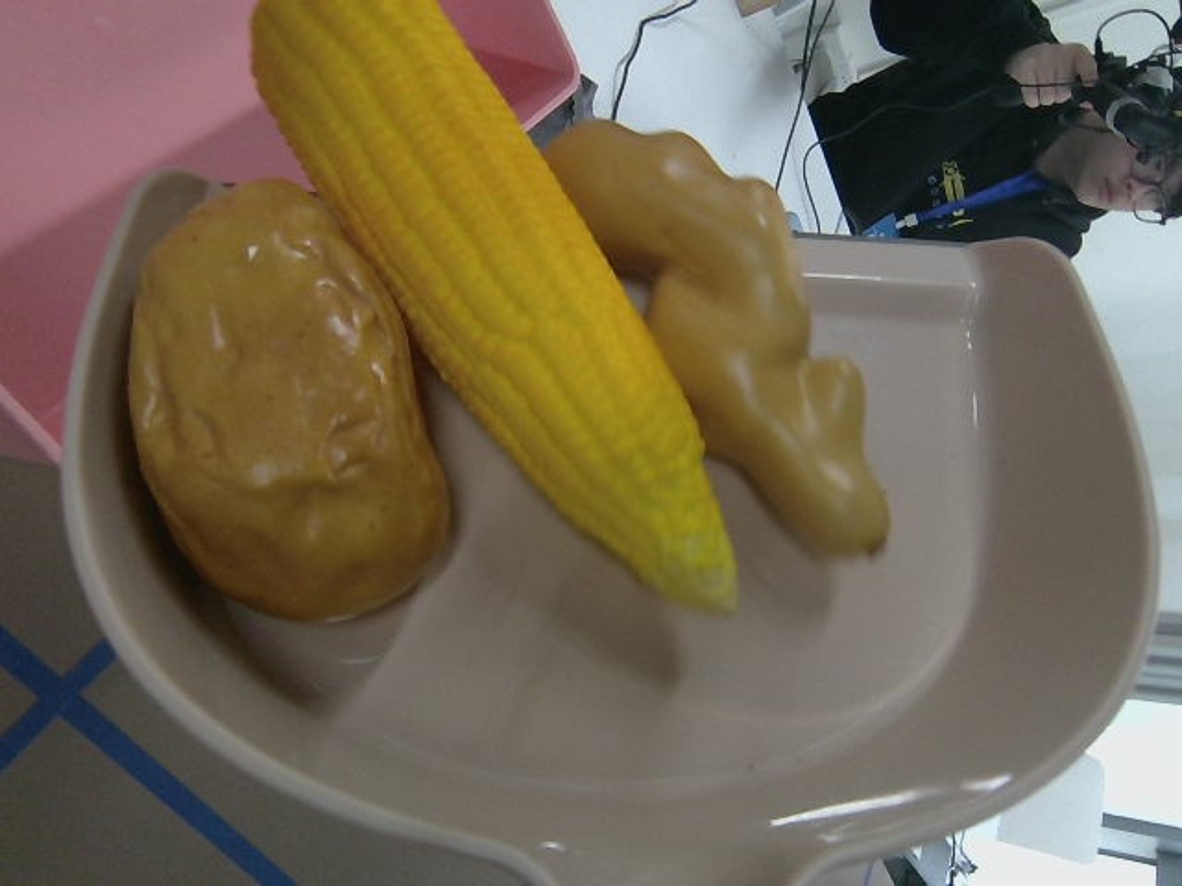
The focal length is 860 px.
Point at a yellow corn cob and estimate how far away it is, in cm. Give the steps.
Pixel: (501, 294)
Edge pixels: (424, 352), (594, 240)
Span in the image = √((594 − 424)² + (352 − 240)²) = 204 px
Actual span ≈ 4.4 cm
Distance from the camera = focal length × actual span / span in the image = 860 × 4.4 / 204 = 18.5 cm
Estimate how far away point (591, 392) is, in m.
0.178
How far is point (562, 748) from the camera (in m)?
0.194
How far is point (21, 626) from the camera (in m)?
0.325
